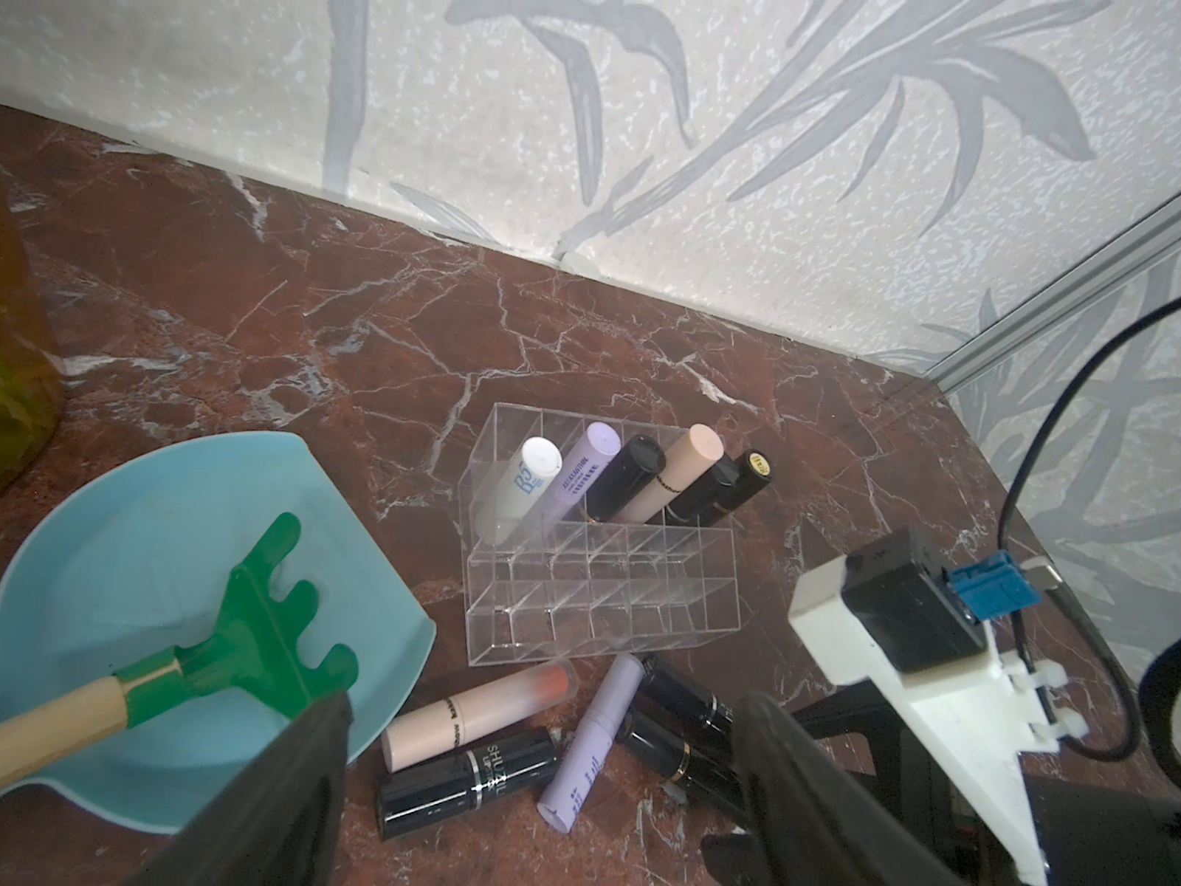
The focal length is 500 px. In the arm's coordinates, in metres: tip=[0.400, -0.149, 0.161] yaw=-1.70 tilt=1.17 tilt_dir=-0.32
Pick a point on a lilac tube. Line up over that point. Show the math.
Lilac tube: at (568, 788)
Going straight down, the gripper lands at: (401, 789)
Offset right in the image ≈ 0.072 m
Offset up in the image ≈ 0.002 m
Image right, in the arm's axes = (cos(yaw), sin(yaw)) = (cos(-1.70), sin(-1.70)) = (-0.129, -0.992)
Image up, in the arm's axes = (-sin(yaw), cos(yaw)) = (0.992, -0.129)
Move = offset right × image right + offset up × image up = 0.072 × (-0.129, -0.992) + 0.002 × (0.992, -0.129) = (-0.007, -0.072) m
Target = tip + move = (0.400, -0.149) + (-0.007, -0.072) = (0.393, -0.221) m
Distance to move = √((-0.007)² + (-0.072)²) = 0.072 m
Already lined up (within 0.02 m)? 0.072 ≥ 0.02, so no
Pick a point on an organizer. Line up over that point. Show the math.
Organizer: at (573, 598)
Going straight down, the gripper lands at: (401, 789)
Offset right in the image ≈ 0.082 m
Offset up in the image ≈ 0.086 m
Image right, in the arm's axes = (cos(yaw), sin(yaw)) = (cos(-1.70), sin(-1.70)) = (-0.129, -0.992)
Image up, in the arm's axes = (-sin(yaw), cos(yaw)) = (0.992, -0.129)
Move = offset right × image right + offset up × image up = 0.082 × (-0.129, -0.992) + 0.086 × (0.992, -0.129) = (0.075, -0.092) m
Target = tip + move = (0.400, -0.149) + (0.075, -0.092) = (0.475, -0.241) m
Distance to move = √(0.075² + (-0.092)²) = 0.119 m
Already lined up (within 0.02 m)? 0.119 ≥ 0.02, so no
